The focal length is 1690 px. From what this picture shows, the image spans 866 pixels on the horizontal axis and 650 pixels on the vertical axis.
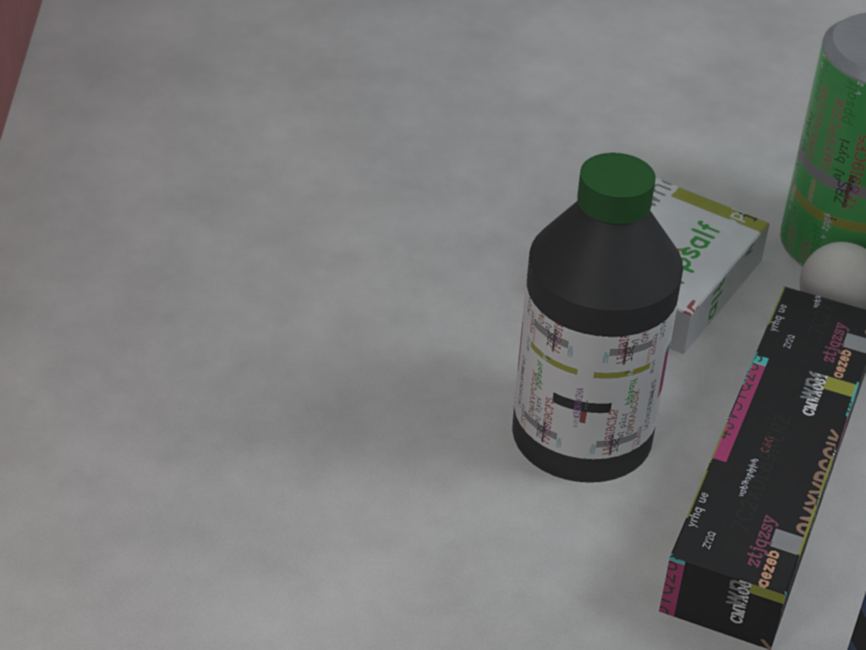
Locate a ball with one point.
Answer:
[836,273]

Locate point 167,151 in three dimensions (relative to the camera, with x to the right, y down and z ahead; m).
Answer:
(-0.143, -0.094, 0.910)

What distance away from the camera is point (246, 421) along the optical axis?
2.481 ft

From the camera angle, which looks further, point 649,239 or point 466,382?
point 466,382

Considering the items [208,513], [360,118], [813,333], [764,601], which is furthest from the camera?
[360,118]

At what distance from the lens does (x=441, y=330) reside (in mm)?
808

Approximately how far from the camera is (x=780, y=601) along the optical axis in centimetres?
65.1

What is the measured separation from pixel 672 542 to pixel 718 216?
20.1 centimetres

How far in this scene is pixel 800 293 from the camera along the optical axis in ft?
2.57

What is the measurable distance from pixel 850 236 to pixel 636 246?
0.648ft

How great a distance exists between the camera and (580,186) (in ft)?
2.19

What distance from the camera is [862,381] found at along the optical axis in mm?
780

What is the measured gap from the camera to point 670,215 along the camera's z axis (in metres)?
0.84

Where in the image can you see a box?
(769, 471)

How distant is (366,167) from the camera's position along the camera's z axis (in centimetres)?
90.6

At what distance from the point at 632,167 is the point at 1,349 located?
0.31 meters

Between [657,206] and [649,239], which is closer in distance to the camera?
[649,239]

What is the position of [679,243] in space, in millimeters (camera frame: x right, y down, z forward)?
(121, -40, 825)

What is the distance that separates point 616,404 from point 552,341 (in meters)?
0.04
